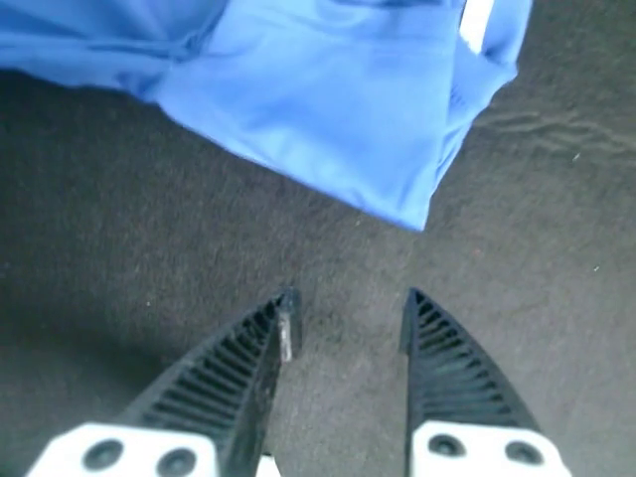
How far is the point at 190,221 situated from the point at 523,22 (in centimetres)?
20.2

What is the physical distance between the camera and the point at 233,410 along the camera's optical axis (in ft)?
0.291

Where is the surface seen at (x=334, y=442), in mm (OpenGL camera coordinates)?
(13, -129, -280)

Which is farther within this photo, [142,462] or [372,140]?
[372,140]

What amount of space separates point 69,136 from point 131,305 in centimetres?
9.7

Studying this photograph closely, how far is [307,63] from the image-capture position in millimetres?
226

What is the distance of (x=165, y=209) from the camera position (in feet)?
0.811

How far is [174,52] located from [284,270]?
4.99 inches

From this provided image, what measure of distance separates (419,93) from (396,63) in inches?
0.77

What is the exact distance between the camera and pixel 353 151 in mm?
225

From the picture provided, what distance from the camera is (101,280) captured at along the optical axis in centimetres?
25.3

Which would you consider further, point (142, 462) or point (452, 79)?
point (452, 79)

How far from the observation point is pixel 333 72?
227 millimetres

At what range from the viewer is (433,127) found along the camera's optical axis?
22.8 centimetres

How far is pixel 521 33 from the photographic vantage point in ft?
0.761

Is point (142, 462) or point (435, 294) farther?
point (435, 294)

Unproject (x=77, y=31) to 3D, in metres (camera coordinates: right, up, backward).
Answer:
(-0.113, 0.097, -0.218)

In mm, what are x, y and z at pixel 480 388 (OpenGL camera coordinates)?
(34, -32, -93)

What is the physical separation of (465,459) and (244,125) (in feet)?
0.580

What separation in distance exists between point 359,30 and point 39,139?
174 millimetres

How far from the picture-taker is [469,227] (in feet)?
0.848
